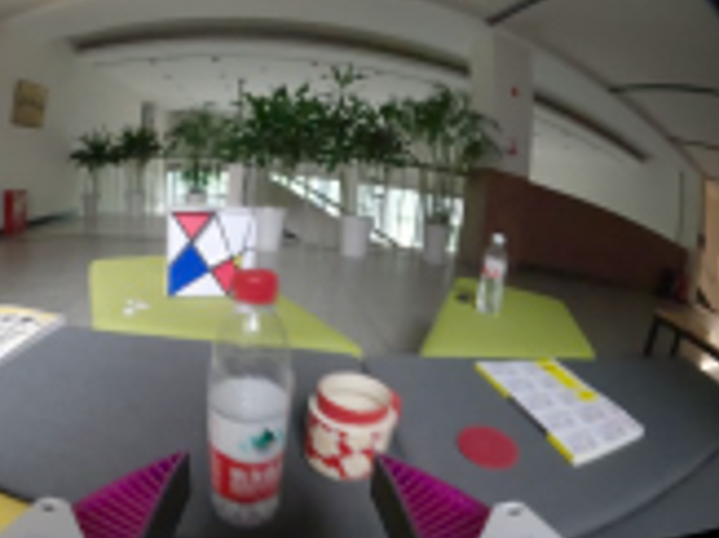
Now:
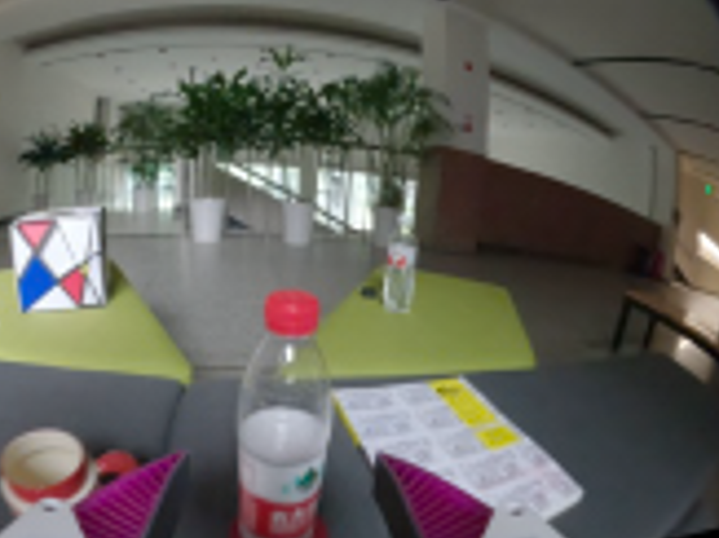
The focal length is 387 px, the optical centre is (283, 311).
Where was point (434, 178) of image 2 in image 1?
[479, 199]
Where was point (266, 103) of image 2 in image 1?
[327, 119]
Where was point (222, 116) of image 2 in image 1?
[287, 130]
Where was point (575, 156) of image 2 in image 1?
[608, 180]
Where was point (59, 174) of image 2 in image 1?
[109, 175]
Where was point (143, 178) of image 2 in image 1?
[196, 184]
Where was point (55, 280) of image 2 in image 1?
[206, 268]
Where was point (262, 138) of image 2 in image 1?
[322, 153]
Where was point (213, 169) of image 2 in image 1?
[268, 181]
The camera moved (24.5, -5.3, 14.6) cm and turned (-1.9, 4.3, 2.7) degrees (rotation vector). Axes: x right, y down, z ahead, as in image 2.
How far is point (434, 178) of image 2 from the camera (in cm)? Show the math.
In image 1: (479, 199)
Lens distortion: too large to triangulate
Depth ≈ 389.5 cm
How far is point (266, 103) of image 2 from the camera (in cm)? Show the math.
In image 1: (327, 119)
Lens distortion: too large to triangulate
Depth ≈ 321.3 cm
